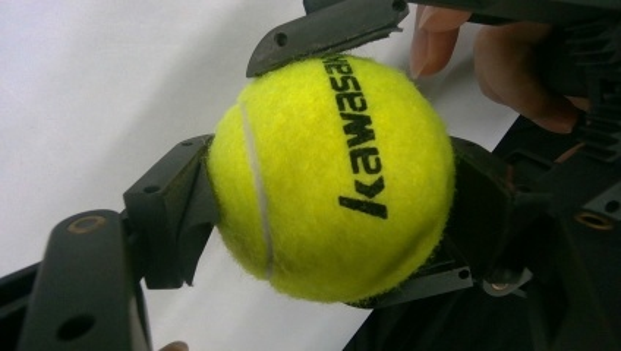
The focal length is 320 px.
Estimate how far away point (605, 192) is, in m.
0.084
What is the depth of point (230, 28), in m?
0.151
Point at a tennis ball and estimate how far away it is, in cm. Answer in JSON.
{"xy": [330, 170], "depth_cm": 7.0}
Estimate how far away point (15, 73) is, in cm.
13.6
